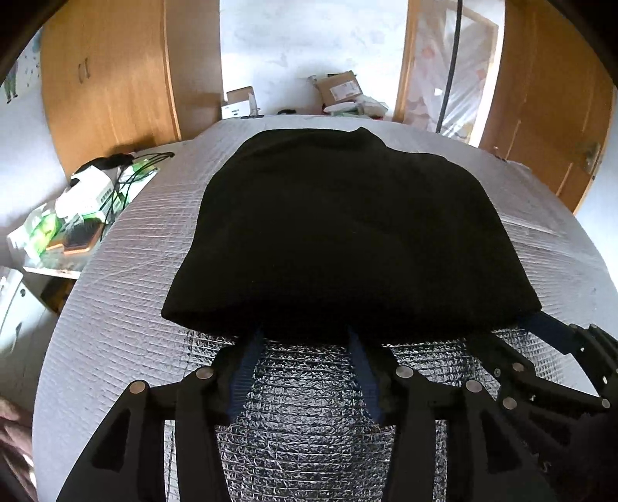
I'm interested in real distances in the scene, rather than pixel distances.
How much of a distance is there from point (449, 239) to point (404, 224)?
0.03 meters

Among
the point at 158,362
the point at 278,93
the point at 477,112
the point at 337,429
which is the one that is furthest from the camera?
the point at 477,112

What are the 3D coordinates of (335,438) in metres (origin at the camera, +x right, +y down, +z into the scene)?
(0.013, 0.083, 0.092)

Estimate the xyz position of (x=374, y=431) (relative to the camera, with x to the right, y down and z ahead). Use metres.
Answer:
(0.033, 0.082, 0.093)

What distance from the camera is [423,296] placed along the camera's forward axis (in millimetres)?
103

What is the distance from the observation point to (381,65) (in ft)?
2.89

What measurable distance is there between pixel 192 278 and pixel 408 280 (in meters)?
0.10

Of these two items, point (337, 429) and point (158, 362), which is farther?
point (158, 362)

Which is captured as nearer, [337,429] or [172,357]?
[337,429]

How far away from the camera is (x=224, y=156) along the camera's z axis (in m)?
0.28

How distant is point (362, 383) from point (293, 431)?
0.144 ft

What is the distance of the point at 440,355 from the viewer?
0.12 meters

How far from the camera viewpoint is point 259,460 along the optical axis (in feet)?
0.27

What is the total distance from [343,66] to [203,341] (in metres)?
1.35

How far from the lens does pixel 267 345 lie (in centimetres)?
12.2

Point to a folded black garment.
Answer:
[348, 240]

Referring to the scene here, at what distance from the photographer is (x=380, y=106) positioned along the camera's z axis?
2.972 ft

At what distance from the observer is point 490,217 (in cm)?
14.3
